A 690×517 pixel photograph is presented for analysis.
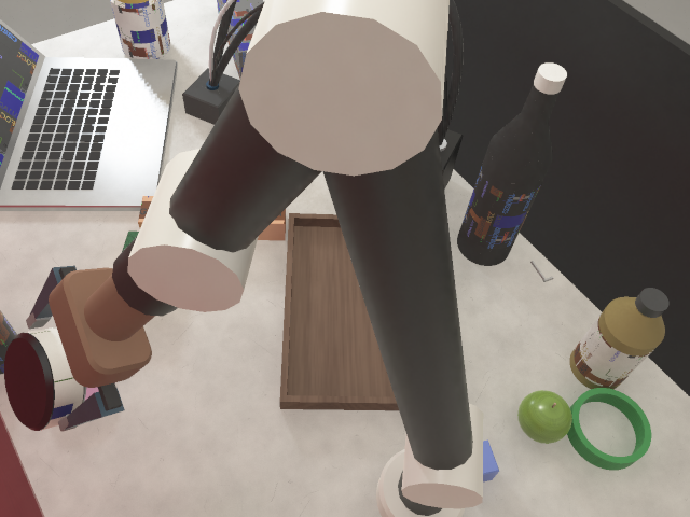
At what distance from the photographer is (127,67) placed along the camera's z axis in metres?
1.07

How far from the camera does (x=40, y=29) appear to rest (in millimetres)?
2411

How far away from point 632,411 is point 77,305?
0.63m

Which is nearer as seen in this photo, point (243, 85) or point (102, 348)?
point (243, 85)

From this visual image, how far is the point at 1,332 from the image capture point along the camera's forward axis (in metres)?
0.71

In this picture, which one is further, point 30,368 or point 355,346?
point 355,346

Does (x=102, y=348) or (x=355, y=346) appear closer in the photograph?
(x=102, y=348)

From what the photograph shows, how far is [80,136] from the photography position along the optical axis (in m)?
0.97

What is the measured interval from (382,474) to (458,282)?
297 mm

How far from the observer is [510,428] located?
0.76 meters

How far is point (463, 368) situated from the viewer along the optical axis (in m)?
0.45

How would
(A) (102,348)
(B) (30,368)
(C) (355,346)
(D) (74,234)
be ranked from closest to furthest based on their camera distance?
1. (A) (102,348)
2. (B) (30,368)
3. (C) (355,346)
4. (D) (74,234)

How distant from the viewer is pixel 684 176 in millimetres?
976

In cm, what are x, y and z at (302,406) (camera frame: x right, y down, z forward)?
(-4.9, 17.2, 74.9)

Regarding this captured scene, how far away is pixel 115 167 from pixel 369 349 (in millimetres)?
460

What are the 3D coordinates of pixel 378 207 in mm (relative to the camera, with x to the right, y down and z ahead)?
(15, -22, 283)

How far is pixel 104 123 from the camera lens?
989mm

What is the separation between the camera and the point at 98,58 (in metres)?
1.08

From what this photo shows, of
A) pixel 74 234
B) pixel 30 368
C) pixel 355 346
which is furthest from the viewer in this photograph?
pixel 74 234

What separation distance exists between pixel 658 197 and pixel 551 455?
1.667 ft

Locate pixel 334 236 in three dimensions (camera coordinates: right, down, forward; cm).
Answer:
(-1.4, -3.1, 90.4)

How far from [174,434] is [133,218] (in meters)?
0.33

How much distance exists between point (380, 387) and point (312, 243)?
0.751 feet
